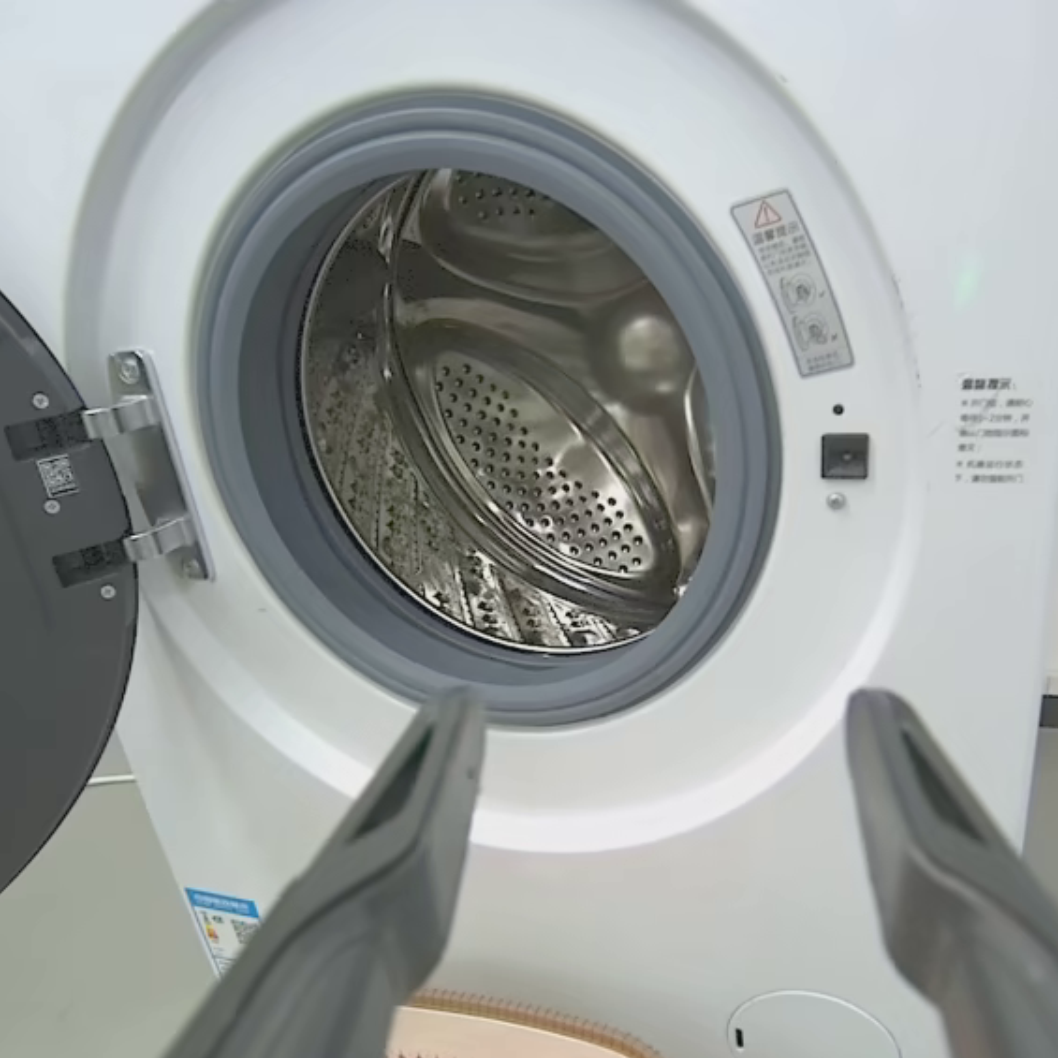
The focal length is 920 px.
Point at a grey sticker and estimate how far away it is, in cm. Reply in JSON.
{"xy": [768, 218], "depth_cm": 40.8}
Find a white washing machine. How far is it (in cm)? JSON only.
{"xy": [534, 399], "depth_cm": 88.0}
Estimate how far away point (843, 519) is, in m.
0.458
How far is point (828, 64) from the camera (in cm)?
36.0
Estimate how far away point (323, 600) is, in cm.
58.6
